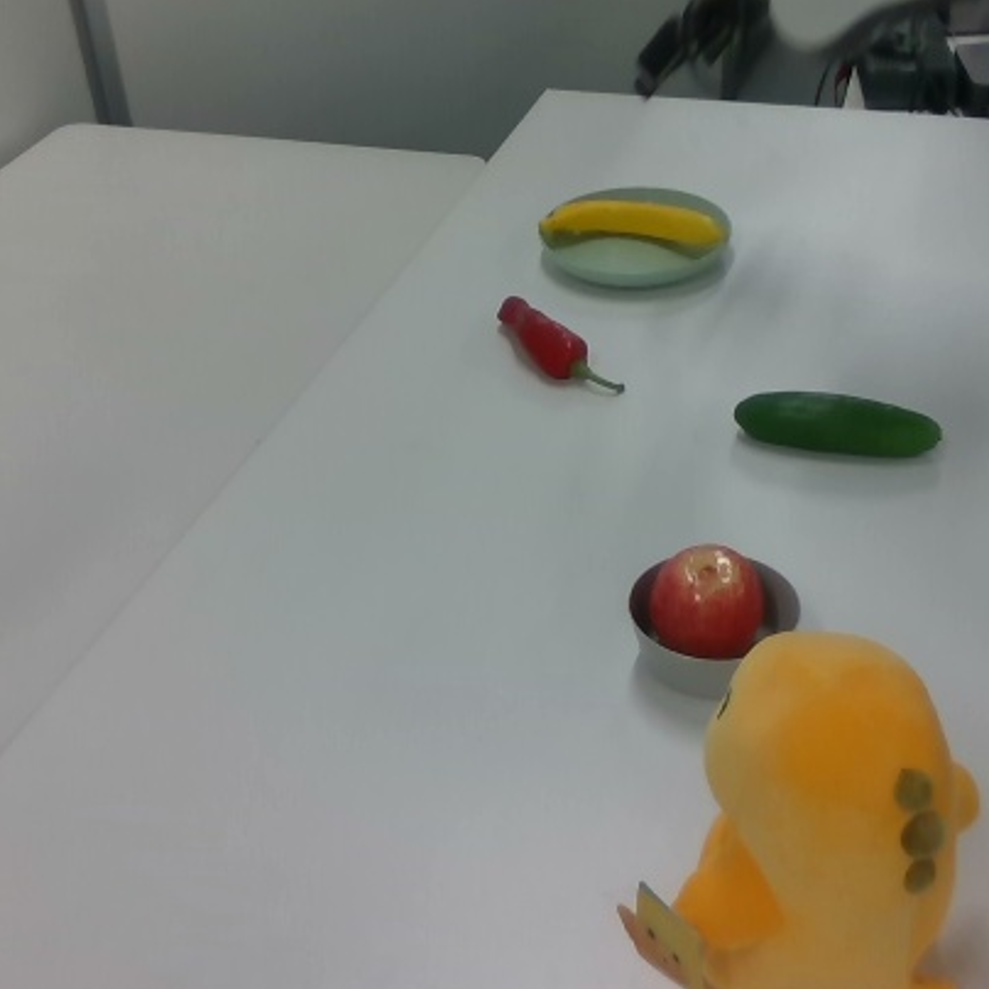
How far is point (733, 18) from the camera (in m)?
1.31
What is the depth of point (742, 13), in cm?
130.4
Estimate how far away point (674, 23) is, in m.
1.32
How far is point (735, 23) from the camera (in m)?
1.31
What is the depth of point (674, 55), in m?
1.33
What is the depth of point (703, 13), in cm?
132.4
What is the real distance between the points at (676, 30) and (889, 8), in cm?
26.2
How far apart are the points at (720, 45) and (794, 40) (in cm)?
29.5
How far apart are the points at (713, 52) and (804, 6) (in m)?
0.33
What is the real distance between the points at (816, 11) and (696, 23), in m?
0.22
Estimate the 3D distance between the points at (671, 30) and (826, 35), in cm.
21.9
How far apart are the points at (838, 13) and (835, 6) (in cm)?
0.6
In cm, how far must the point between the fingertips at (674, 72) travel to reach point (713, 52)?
4.6
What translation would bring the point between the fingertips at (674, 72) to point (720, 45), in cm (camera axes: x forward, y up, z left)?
-0.2, 2.5, -4.4
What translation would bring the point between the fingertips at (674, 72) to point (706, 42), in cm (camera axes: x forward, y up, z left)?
-8.4, 0.3, -1.7
